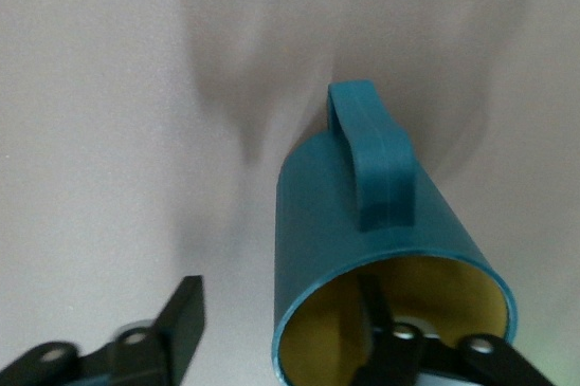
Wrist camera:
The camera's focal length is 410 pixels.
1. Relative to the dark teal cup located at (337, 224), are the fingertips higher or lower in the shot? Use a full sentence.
In the shot, the fingertips appear lower than the dark teal cup located at (337, 224).
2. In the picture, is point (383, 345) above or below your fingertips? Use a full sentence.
Point (383, 345) appears below the fingertips in the picture.
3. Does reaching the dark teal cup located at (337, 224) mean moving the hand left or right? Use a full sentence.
The lateral correction needed for the dark teal cup located at (337, 224) is to the right.
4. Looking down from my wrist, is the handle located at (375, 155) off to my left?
nope
